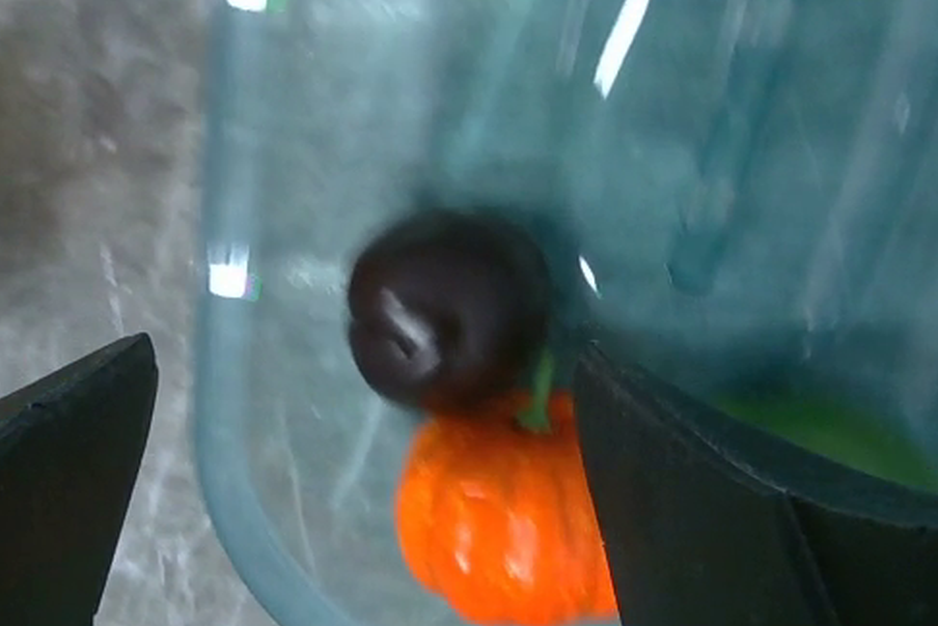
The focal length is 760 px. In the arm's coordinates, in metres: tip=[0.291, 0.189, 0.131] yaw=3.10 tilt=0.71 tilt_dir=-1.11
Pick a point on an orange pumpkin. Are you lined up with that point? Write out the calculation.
Orange pumpkin: pixel (496, 524)
Where the gripper would land if lowered vertically: (465, 269)
Error right in the picture: about 0.018 m
Error up in the picture: about -0.062 m
Picture right, in the arm's axes = (cos(yaw), sin(yaw)) = (cos(3.10), sin(3.10)) = (-0.999, 0.042)
Picture up, in the arm's axes = (-sin(yaw), cos(yaw)) = (-0.042, -0.999)
Move = error right * picture right + error up * picture up = 0.018 * (-0.999, 0.042) + (-0.062) * (-0.042, -0.999) = (-0.015, 0.063) m
Target = tip + move = (0.291, 0.189) + (-0.015, 0.063) = (0.276, 0.252) m
Length of the move = sqrt((-0.015)^2 + 0.063^2) = 0.065 m
Lined up (within 0.02 m)? 0.065 >= 0.02, so no
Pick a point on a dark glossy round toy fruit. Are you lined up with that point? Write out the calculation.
Dark glossy round toy fruit: pixel (450, 292)
Where the gripper would land if lowered vertically: (465, 269)
Error right in the picture: about -0.003 m
Error up in the picture: about -0.006 m
Picture right, in the arm's axes = (cos(yaw), sin(yaw)) = (cos(3.10), sin(3.10)) = (-0.999, 0.042)
Picture up, in the arm's axes = (-sin(yaw), cos(yaw)) = (-0.042, -0.999)
Move = error right * picture right + error up * picture up = -0.003 * (-0.999, 0.042) + (-0.006) * (-0.042, -0.999) = (0.003, 0.006) m
Target = tip + move = (0.291, 0.189) + (0.003, 0.006) = (0.294, 0.195) m
Length of the move = sqrt(0.003^2 + 0.006^2) = 0.007 m
Lined up (within 0.02 m)? 0.007 < 0.02, so yes
